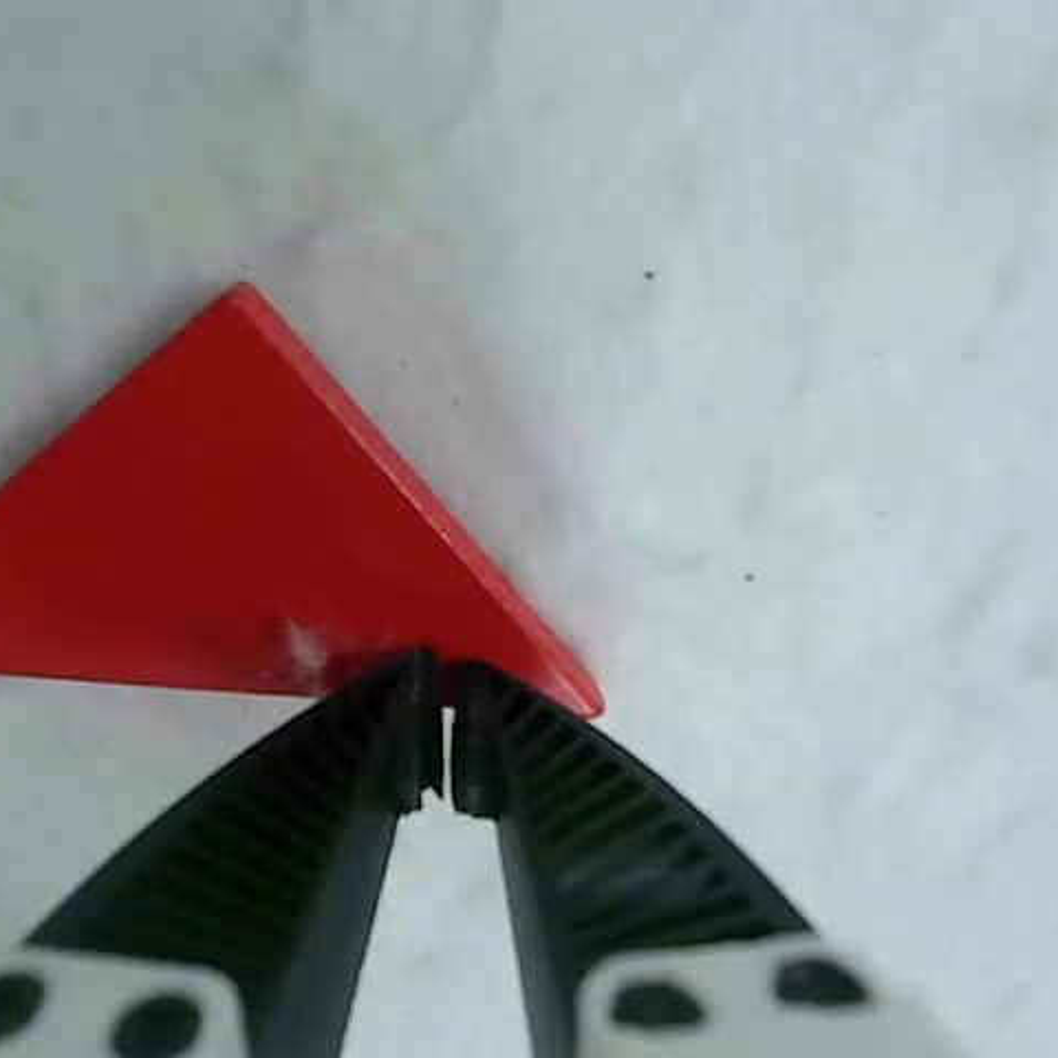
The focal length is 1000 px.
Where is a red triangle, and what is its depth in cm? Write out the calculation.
Position in the image: (206, 543)
Endpoints: (209, 688), (238, 285)
Span in pixels = √((238 - 209)² + (688 - 285)²) = 404 px
Real span ≈ 4.8 cm
Depth = focal length · real span / span in pixels = 1000 · 4.8 / 404 = 11.9 cm
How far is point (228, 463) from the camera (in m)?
0.11
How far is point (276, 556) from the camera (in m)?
0.12
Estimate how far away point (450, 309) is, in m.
0.12
